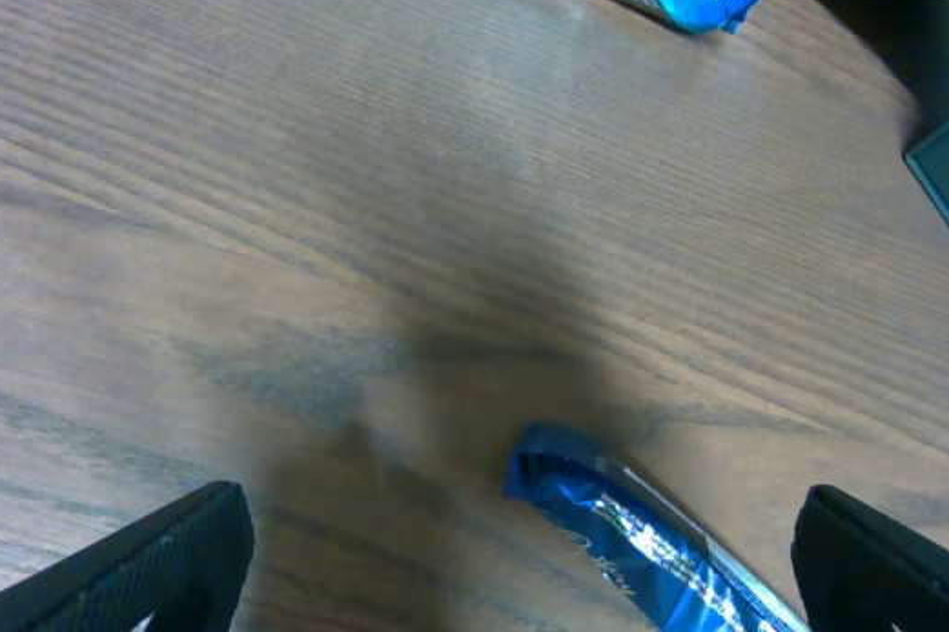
[request] Fill the blank with left or right so the sentence is correct for the camera view: 'The gripper is not to the ___ of the blue-edged packet @ (662, 560).'
[reply] Right
[request] If a background remover erased everything farther away than the nearer of the blue packet @ (698, 2) and the blue-edged packet @ (662, 560), would the blue packet @ (698, 2) be erased?
[reply] Yes
[request] Someone ordered these by distance from the lens, farthest first: the blue packet @ (698, 2), then the blue-edged packet @ (662, 560). Is that wrong or correct?
[reply] Correct
[request] Trimming the image from the top edge downward, which of the blue-edged packet @ (662, 560) or the blue packet @ (698, 2) stays visible longer?
[reply] The blue-edged packet
[request] If the blue-edged packet @ (662, 560) had to be moved to sit on the centre marker, should it go left or right?
[reply] Left
[request] If this photo were rotated 180 degrees, which would then sit nearer the top edge, the blue packet @ (698, 2) or the blue-edged packet @ (662, 560)?
[reply] The blue-edged packet
